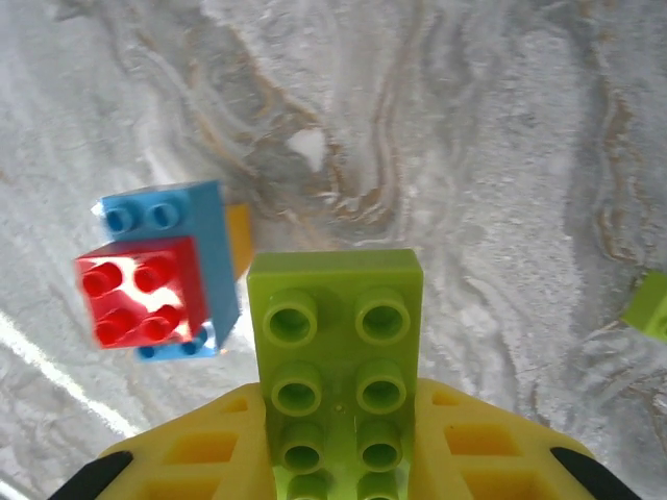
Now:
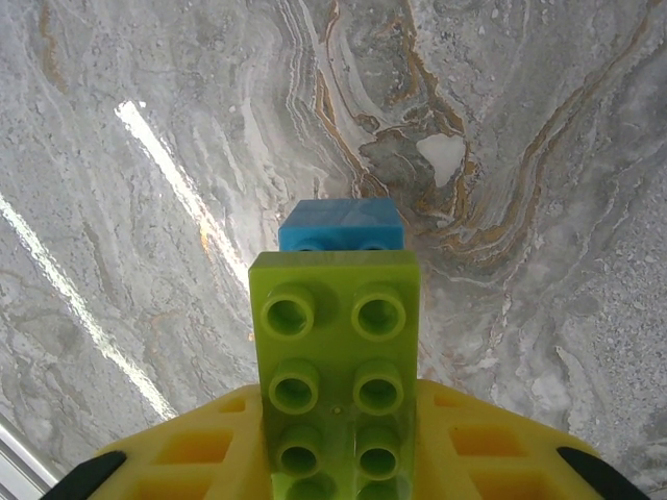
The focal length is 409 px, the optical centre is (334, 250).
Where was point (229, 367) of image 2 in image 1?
[201, 378]
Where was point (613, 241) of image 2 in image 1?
[470, 173]
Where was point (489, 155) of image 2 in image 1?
[346, 135]
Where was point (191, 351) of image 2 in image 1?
[165, 373]
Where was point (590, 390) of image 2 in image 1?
[510, 307]
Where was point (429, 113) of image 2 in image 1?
[288, 116]
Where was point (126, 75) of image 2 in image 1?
[53, 157]
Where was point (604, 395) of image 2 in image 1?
[525, 308]
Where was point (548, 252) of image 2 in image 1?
[424, 198]
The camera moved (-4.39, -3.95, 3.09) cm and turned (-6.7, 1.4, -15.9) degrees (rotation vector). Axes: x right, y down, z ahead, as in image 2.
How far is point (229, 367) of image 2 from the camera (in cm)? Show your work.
In image 1: (201, 378)
Lens distortion: small
Without the rotation = (201, 378) rotated by (6.7, -1.4, 15.9) degrees = (170, 287)
Shift in y = 287 - 367 = -80 px
Pixels from centre = 287 - 250 = 37 px
Depth = (focal length * move down - pixels from centre * move ahead) / shift = (409 * (-3.95) - 37 * 3.09) / (-80) = (-1615.55 - 114.33) / (-80) = -1729.88 / (-80) = 21.6 cm
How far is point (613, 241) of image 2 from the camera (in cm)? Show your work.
In image 1: (470, 173)
Lens distortion: small
Without the rotation = (470, 173) rotated by (6.7, -1.4, 15.9) degrees = (485, 164)
Shift in x = 485 - 613 = -128 px
Pixels from centre = 485 - 334 = 151 px
Depth = (focal length * move right - pixels from centre * move ahead) / shift = (409 * (-4.39) - 151 * 3.09) / (-128) = (-1795.51 - 466.59) / (-128) = -2262.1 / (-128) = 17.7 cm
